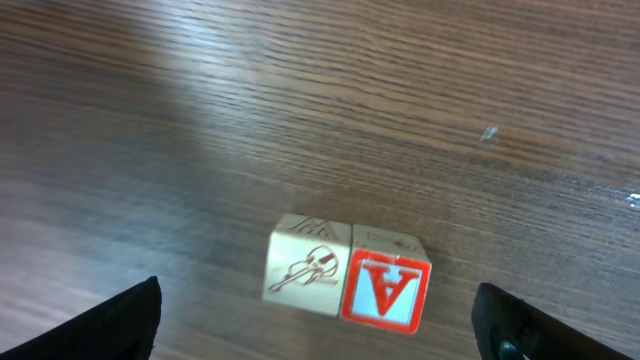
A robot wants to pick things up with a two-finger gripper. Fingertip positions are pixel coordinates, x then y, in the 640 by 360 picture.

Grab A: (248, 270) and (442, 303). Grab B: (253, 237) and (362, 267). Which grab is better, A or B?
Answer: A

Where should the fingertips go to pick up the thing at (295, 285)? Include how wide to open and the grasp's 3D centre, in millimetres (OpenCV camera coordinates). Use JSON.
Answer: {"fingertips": [[332, 328], [357, 184]], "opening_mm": 70, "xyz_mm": [12, 37, 147]}

